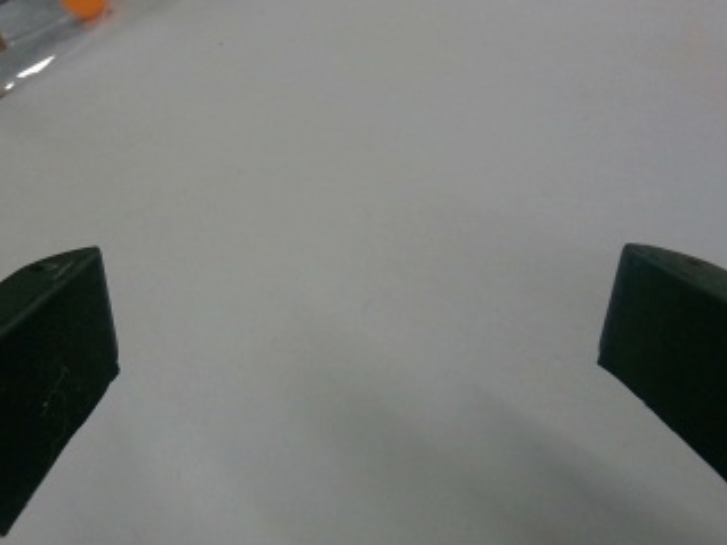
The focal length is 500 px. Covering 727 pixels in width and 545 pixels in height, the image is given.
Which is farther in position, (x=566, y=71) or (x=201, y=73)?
(x=201, y=73)

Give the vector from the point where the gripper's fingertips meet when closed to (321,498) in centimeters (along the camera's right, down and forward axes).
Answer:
(-1.0, 5.0, 1.1)

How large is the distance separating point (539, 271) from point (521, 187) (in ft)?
0.131

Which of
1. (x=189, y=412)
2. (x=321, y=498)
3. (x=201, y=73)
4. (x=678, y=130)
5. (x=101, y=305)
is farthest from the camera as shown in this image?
(x=201, y=73)

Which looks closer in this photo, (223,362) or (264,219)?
(223,362)

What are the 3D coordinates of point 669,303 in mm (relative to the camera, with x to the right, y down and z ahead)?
(47, 5, 79)

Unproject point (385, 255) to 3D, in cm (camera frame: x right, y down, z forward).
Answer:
(0.7, -0.6, 17.3)

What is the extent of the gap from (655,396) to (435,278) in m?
0.085

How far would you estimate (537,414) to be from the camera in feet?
0.422

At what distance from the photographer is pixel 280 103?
25.6 centimetres

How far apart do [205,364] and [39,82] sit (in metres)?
0.324

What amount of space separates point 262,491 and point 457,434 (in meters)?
0.053

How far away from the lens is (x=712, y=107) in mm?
188

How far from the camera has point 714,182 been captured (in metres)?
0.167

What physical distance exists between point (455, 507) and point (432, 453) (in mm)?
14

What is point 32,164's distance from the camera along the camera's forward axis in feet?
0.879

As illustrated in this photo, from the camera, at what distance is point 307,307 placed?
0.540ft

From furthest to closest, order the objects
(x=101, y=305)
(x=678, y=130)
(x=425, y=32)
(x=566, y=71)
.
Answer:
(x=425, y=32), (x=566, y=71), (x=678, y=130), (x=101, y=305)

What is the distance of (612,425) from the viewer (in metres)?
0.124

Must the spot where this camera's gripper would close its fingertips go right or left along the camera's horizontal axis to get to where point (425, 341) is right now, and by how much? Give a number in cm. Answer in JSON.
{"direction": "right", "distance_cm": 1.9}

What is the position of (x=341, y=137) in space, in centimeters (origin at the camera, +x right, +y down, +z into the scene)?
(-1.0, -6.2, 22.5)

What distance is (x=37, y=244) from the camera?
217 mm

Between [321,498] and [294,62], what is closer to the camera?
[321,498]

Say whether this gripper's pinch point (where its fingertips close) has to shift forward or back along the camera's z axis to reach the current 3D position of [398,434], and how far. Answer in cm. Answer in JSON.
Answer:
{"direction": "forward", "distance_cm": 1.8}

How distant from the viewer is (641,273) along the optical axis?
0.274 feet

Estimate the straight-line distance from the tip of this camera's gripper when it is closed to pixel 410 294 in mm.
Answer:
51

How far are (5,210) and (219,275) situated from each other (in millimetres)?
150
